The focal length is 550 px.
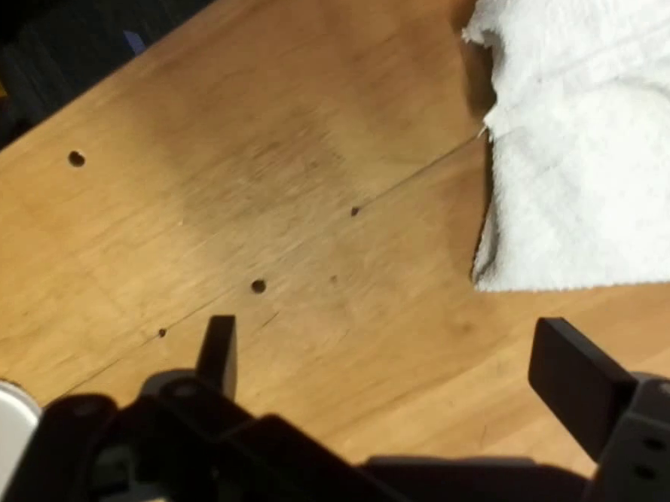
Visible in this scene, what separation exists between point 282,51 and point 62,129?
5.04 inches

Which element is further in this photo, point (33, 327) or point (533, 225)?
point (533, 225)

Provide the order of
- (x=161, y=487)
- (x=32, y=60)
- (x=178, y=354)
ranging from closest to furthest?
(x=161, y=487) < (x=178, y=354) < (x=32, y=60)

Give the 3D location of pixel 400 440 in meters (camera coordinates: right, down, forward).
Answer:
(0.049, 0.144, 0.421)

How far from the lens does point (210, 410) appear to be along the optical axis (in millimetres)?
106

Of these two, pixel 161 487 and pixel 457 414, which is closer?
pixel 161 487

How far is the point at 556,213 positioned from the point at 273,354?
8.08 inches

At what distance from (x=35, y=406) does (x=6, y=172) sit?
15.7 centimetres

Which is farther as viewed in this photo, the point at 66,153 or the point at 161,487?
the point at 66,153

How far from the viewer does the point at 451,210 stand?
1.176ft

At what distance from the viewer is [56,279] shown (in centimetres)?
32.1

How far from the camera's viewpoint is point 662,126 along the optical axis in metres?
0.363

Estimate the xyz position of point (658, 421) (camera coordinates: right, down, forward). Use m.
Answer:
(0.057, 0.031, 0.105)

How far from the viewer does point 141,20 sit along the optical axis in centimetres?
106.0

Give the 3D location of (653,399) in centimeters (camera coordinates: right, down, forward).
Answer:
(6.4, 3.0, 11.8)

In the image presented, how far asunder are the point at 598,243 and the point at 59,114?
34.1 cm

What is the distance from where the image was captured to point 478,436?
435mm

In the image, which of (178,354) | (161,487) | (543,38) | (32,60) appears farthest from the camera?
(32,60)

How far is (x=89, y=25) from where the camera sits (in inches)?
41.06

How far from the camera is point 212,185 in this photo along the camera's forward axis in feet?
1.050

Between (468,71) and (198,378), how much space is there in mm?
269

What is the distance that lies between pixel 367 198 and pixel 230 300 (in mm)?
108

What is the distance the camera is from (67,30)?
3.398 ft
